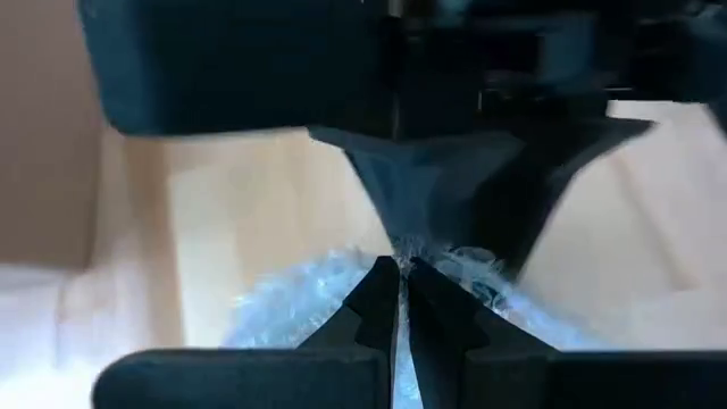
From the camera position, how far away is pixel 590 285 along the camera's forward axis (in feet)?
0.77

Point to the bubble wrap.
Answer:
[400,247]

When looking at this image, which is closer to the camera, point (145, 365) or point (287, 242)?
point (145, 365)

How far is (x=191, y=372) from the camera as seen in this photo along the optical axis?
0.04 meters

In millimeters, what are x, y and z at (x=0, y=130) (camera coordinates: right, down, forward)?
(-214, -46, 213)

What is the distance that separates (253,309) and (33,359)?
157mm

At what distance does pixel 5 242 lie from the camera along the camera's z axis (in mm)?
215

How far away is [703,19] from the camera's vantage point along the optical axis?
0.07 m

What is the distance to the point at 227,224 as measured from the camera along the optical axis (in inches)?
10.39

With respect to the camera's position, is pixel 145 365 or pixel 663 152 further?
pixel 663 152

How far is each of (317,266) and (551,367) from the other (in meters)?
0.22

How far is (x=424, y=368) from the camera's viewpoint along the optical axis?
8.2cm

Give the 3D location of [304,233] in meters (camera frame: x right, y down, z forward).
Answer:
(-0.043, 0.018, 0.257)

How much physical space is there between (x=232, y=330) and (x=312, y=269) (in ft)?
0.22

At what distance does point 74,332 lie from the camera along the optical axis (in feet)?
0.83

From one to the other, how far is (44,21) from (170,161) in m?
0.12

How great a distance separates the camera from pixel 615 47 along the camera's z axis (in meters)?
0.08
